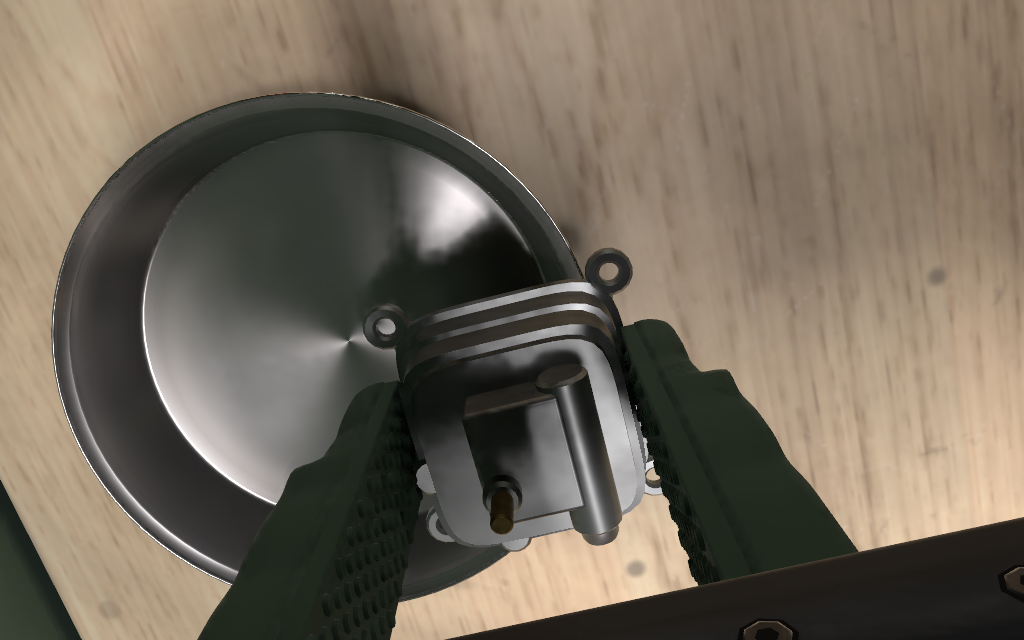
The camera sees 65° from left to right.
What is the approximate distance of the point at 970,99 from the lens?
0.241 m

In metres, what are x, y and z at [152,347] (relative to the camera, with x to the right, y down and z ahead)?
(-0.112, 0.009, 0.250)

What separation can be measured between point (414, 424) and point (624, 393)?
0.148 ft

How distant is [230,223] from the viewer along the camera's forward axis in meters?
0.239

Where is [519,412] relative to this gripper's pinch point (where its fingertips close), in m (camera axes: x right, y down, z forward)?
(-0.001, 0.000, -0.027)

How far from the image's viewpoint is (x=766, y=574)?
71mm

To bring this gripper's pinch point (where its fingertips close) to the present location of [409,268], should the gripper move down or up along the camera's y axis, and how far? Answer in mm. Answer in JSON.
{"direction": "up", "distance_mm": 34}

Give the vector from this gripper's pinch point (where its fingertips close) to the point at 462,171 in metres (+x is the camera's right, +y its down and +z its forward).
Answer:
(-0.016, -0.062, 0.050)

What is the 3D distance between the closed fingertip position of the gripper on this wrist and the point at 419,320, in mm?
30

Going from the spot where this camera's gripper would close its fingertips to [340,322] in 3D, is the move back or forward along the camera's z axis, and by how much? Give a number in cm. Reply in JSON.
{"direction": "forward", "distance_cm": 6.3}

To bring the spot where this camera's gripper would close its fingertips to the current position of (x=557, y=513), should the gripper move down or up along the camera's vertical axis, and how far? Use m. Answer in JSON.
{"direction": "down", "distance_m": 0.021}

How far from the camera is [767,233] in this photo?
0.253 meters

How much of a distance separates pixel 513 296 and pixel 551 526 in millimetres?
52

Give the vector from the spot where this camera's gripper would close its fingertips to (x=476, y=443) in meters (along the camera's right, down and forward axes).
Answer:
(-0.009, 0.006, -0.025)

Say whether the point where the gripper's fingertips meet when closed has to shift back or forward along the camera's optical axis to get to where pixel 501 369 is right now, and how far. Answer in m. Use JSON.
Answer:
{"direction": "back", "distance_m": 0.019}

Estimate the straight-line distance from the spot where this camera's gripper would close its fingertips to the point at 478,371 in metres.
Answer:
0.022

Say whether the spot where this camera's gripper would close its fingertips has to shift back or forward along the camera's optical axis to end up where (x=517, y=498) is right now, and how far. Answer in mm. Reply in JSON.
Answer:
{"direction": "back", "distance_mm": 26}

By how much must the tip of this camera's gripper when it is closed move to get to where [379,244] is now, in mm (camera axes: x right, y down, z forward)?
(-42, -41, 56)

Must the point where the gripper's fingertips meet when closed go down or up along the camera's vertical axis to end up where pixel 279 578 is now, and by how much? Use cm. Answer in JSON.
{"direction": "down", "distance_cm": 1.7}

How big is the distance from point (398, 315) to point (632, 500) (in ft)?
0.219
